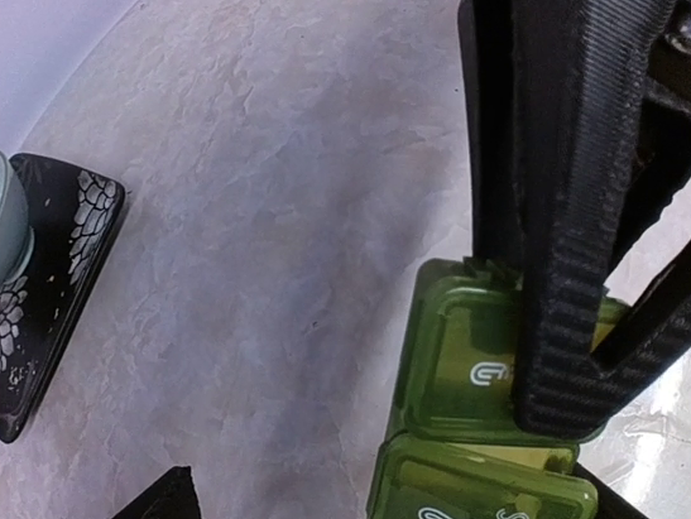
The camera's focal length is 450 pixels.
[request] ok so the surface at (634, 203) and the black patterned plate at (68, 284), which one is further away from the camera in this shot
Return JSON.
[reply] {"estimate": "black patterned plate at (68, 284)"}
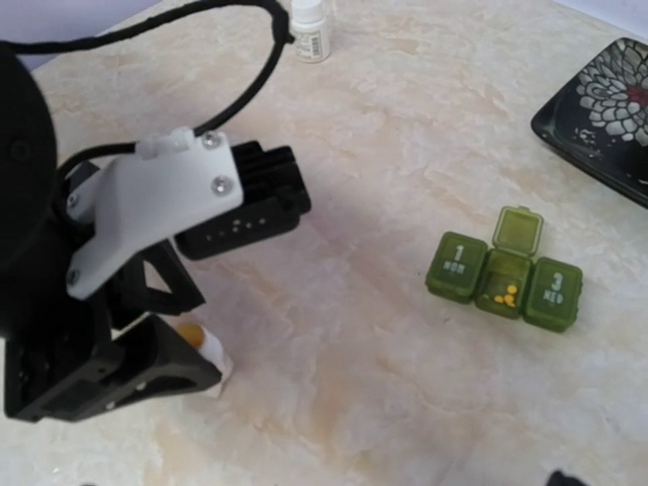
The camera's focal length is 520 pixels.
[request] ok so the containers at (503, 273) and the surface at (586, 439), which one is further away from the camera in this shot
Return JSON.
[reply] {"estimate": "containers at (503, 273)"}
